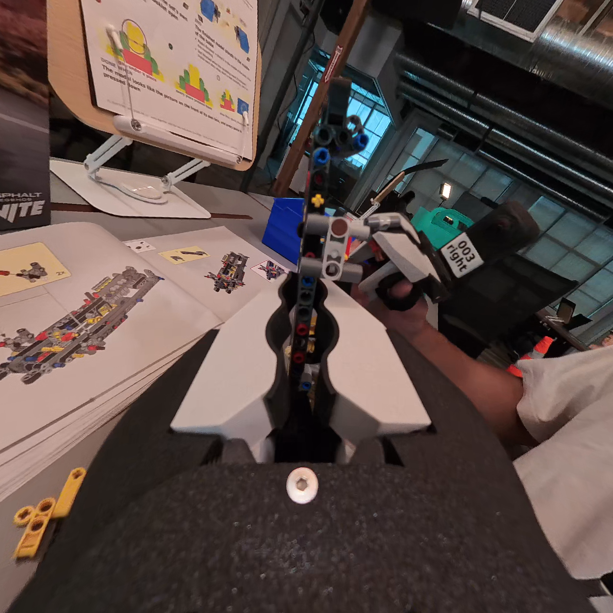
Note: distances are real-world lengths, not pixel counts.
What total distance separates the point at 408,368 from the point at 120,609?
0.251 ft

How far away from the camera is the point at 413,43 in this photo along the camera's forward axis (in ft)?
13.953

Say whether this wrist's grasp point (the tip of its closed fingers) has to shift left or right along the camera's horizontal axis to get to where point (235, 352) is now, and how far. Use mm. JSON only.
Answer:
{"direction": "left", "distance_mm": 24}

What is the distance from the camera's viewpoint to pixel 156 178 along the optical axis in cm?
56.9

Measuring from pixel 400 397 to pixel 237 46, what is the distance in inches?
23.96

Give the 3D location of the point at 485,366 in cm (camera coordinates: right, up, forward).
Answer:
(27.4, -9.2, 39.4)

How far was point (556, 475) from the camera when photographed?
268mm

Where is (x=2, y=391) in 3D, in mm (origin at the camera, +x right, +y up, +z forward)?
(-201, -56, 170)

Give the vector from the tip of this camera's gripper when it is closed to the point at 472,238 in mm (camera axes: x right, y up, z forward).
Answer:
(169, 55, 110)

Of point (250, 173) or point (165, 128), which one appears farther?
point (250, 173)

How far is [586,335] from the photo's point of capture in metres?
4.881

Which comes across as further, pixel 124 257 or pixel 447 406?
pixel 124 257

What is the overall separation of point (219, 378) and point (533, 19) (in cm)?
397.5

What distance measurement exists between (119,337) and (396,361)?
251 millimetres

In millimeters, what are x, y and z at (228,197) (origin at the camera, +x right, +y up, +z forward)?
(-224, 313, 735)

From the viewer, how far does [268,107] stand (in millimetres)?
4692

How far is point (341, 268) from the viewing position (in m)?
0.099

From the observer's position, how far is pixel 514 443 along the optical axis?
14.93 inches

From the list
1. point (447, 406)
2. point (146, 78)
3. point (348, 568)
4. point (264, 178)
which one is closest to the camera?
point (348, 568)

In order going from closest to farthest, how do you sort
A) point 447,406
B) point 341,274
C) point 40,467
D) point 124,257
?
point 447,406, point 341,274, point 40,467, point 124,257

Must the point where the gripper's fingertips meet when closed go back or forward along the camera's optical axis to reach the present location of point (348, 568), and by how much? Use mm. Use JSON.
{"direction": "back", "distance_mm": 113}

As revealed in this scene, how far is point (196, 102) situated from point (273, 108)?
0.435 metres

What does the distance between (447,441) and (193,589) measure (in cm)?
5.6

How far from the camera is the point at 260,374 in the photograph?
0.255ft

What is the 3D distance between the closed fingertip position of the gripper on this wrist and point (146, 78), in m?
0.394

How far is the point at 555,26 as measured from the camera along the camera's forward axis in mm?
2307

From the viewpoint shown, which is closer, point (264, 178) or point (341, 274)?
point (341, 274)
